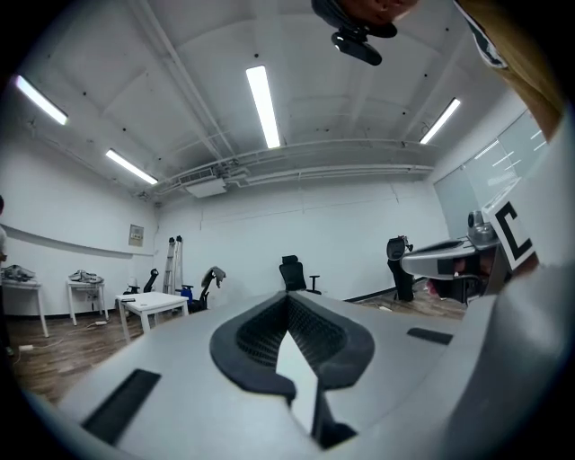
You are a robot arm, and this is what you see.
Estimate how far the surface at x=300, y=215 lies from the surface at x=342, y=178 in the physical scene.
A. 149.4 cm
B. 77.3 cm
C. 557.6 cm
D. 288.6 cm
A
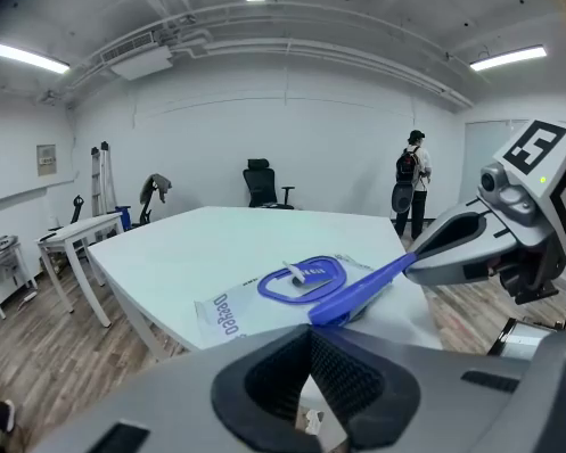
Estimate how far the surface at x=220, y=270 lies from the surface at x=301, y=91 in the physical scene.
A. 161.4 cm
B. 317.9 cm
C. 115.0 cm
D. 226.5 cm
B
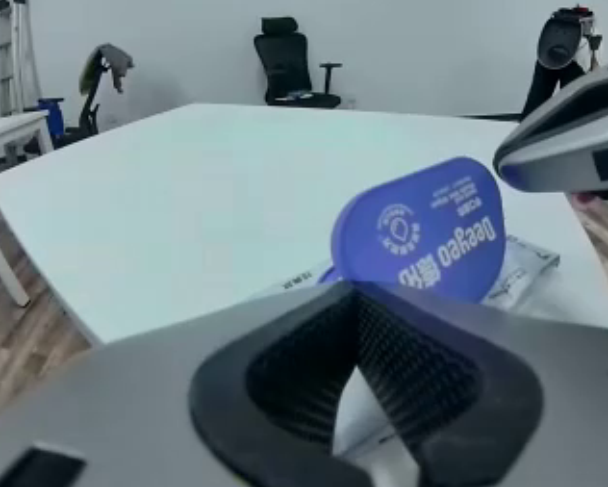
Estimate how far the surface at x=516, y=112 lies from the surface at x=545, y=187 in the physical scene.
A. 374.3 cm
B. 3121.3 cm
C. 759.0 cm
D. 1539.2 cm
A
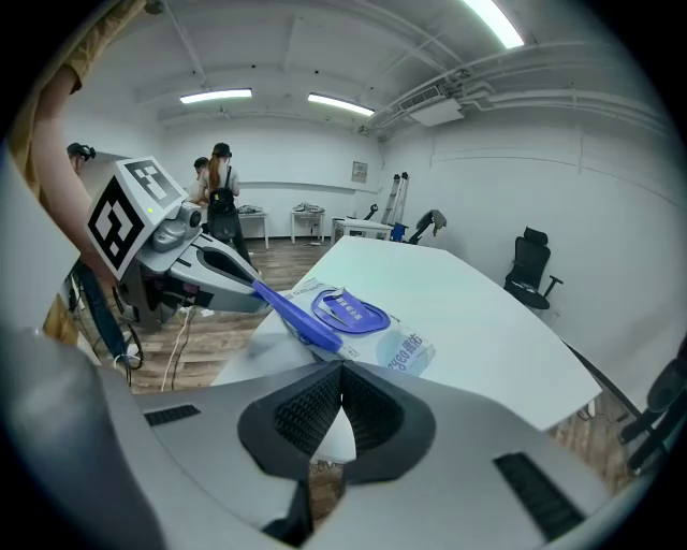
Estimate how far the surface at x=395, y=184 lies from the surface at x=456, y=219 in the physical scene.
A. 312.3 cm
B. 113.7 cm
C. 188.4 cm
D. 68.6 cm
C
